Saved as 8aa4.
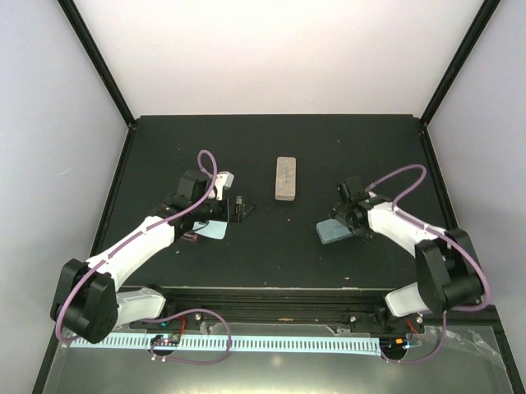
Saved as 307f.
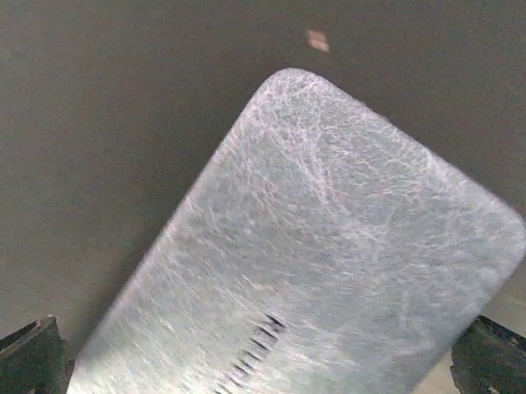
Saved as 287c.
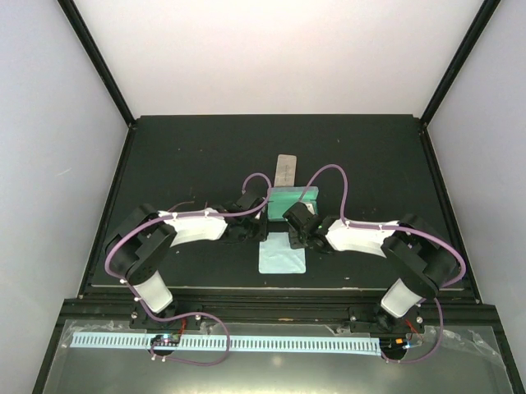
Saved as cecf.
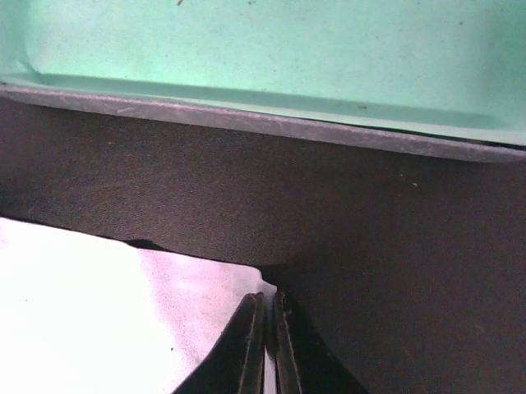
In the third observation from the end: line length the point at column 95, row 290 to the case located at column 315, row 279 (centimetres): 8.0
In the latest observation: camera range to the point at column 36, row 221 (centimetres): 10.5
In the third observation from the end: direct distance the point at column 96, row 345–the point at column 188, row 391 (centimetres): 2.5
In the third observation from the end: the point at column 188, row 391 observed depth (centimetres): 9.3
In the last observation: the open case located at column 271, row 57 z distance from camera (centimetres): 9.7
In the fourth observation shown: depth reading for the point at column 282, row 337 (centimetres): 7.0
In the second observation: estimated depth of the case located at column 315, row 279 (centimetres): 8.8
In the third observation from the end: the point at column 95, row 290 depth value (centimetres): 13.1
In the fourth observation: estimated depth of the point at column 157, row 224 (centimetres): 10.1
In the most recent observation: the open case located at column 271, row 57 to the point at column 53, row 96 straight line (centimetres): 6.5
